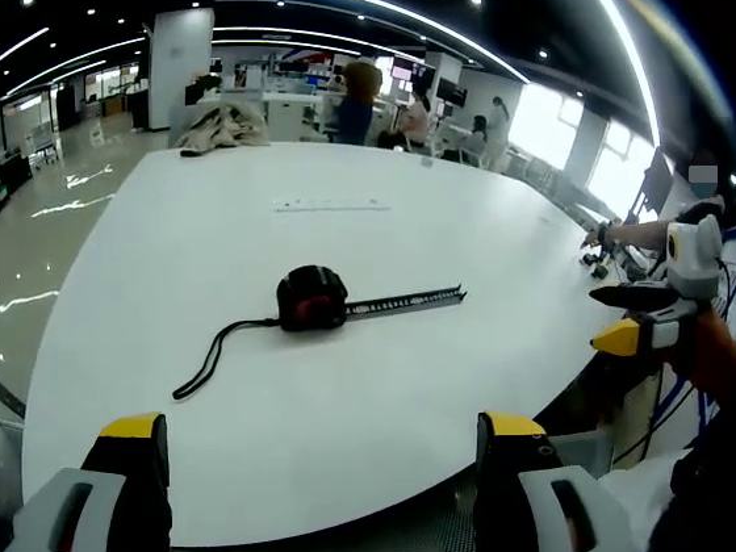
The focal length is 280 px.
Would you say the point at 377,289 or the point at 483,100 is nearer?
the point at 377,289

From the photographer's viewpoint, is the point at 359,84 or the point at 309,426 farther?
the point at 359,84

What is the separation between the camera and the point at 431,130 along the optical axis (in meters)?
3.40

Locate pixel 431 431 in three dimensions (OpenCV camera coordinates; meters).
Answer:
(0.081, 0.184, 0.290)

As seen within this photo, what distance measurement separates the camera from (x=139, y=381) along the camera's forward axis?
0.23m

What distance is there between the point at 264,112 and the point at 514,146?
4955 mm

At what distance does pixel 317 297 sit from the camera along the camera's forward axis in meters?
0.32

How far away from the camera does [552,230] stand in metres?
1.07

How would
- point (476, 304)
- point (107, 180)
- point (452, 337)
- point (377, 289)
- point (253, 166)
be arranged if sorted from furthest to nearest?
point (107, 180), point (253, 166), point (476, 304), point (377, 289), point (452, 337)

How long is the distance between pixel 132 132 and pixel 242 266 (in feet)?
19.06

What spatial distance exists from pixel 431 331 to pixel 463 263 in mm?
243

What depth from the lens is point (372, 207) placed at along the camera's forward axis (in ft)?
2.30

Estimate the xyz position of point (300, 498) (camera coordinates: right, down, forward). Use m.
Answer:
(-0.058, 0.216, 0.200)

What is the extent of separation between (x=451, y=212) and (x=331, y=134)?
300.2 cm

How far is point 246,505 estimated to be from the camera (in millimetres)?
178

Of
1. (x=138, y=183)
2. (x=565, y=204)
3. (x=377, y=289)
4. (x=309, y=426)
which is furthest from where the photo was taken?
(x=565, y=204)

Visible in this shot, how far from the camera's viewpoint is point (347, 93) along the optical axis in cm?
266.2

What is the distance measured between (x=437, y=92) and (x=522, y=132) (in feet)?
8.41

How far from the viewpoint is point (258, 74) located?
14.244 ft

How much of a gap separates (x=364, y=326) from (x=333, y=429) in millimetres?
158

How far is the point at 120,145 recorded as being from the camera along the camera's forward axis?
279.8 cm

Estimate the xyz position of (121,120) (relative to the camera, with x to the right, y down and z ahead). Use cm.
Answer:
(-477.2, -324.3, 322.8)
